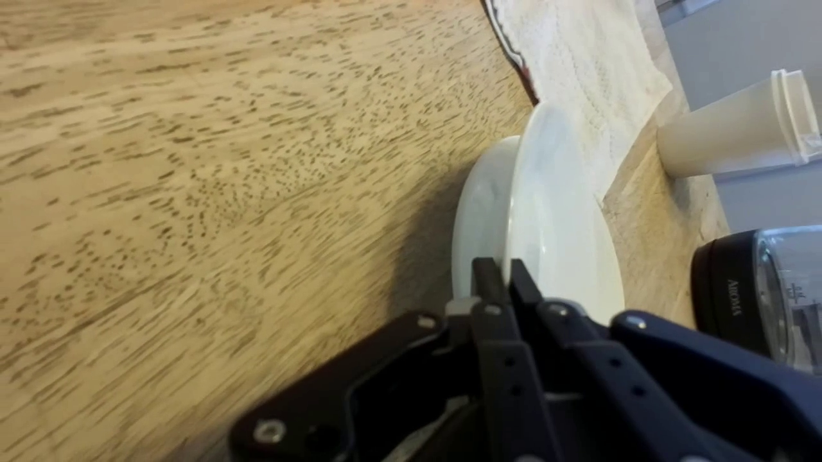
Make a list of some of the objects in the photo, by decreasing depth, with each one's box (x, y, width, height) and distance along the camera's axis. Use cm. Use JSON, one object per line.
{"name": "black Aroma kitchen appliance", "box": [691, 226, 131, 147], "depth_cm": 42.0}
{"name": "white paper cup", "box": [658, 70, 164, 107], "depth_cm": 39.7}
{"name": "white cloth towel", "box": [485, 0, 187, 202], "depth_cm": 37.2}

